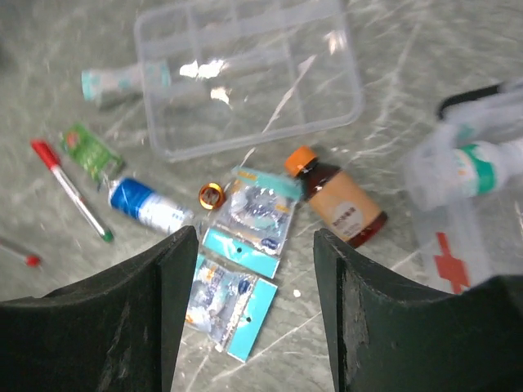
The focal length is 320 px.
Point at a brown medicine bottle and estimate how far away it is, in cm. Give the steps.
Pixel: (353, 216)
Endpoints: (292, 154), (372, 236)
Apparent size = sqrt((372 - 292)**2 + (236 - 154)**2) = 115 px
True size ~ 9.7 cm
Depth = focal length * true size / apparent size = 320 * 9.7 / 115 = 27.0 cm
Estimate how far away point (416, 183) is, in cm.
27.2
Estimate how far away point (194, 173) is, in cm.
33.3
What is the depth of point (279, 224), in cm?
30.3
